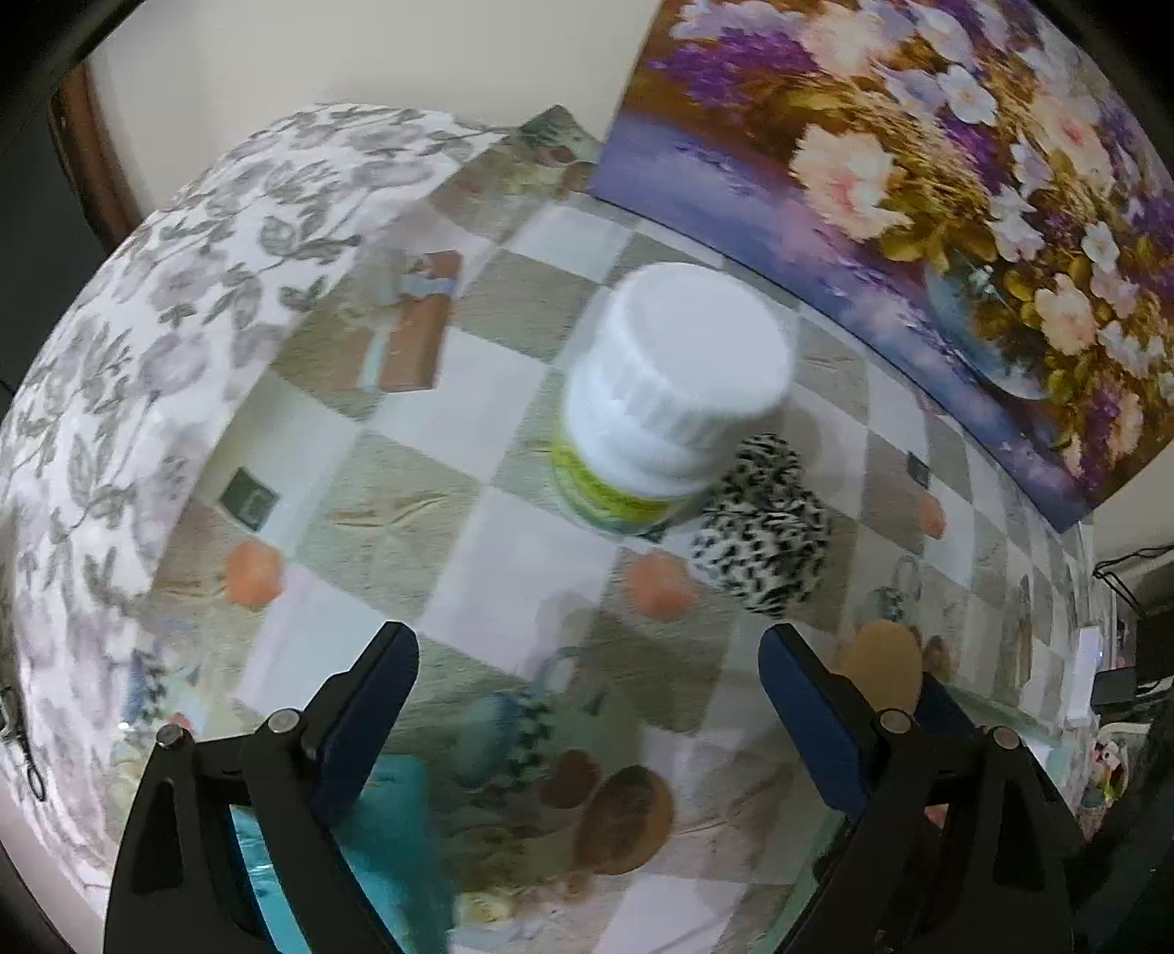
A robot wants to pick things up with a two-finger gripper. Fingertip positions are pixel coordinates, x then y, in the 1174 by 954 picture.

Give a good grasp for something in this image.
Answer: [[561, 335], [762, 470]]

